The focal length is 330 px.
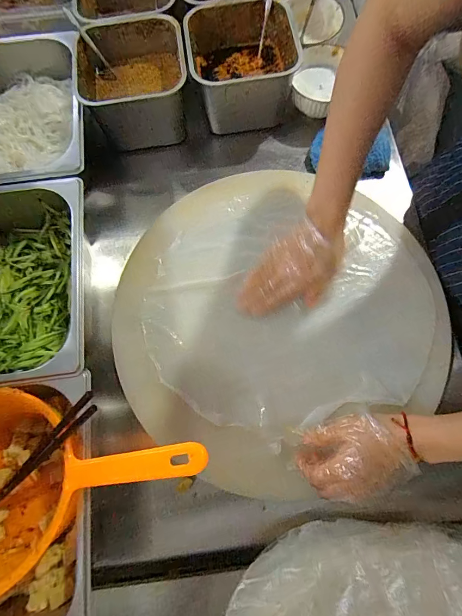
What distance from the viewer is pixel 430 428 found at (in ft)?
1.114

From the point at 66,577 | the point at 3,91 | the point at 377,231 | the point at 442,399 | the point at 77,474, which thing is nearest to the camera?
the point at 77,474

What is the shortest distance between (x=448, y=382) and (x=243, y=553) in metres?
0.340

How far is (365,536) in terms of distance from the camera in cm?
36.2

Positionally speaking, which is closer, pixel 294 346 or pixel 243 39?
pixel 294 346

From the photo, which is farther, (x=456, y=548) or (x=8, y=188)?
(x=8, y=188)

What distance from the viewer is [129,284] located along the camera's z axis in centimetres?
49.4

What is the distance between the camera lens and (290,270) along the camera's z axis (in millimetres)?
450

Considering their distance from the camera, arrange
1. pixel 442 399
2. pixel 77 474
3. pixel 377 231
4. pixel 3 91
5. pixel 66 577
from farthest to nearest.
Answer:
pixel 3 91 > pixel 377 231 > pixel 442 399 > pixel 66 577 > pixel 77 474

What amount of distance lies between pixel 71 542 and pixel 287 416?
0.956 ft

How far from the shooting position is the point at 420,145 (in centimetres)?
84.7

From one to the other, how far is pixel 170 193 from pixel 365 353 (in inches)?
17.59

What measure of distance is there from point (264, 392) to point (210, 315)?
0.128 metres

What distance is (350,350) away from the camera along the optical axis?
0.451m

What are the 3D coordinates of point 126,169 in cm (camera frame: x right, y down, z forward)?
(-18.0, -23.8, 56.3)

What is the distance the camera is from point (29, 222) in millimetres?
487

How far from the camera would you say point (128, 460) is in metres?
0.321

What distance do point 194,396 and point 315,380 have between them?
0.163 m

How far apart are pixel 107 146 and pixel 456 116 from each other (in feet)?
2.715

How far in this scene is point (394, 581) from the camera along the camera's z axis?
330 mm

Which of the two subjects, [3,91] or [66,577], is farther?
[3,91]

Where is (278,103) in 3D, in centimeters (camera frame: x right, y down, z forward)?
(7.5, -32.7, 52.1)

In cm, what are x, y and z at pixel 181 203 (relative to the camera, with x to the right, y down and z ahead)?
(-7.8, -16.3, 51.3)
